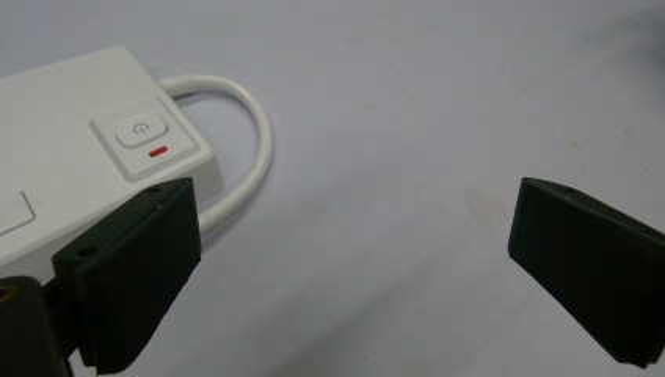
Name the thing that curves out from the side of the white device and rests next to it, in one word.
Cable
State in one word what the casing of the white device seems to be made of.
Plastic
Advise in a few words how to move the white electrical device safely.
Grip its body, don't pull the cord
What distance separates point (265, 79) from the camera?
20.0 centimetres
